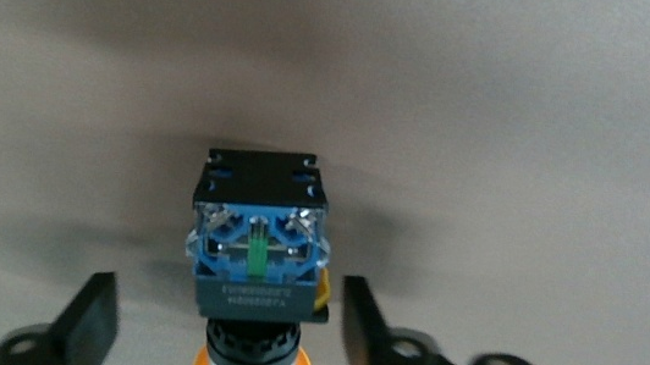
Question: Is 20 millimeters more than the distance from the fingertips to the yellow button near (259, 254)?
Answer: No

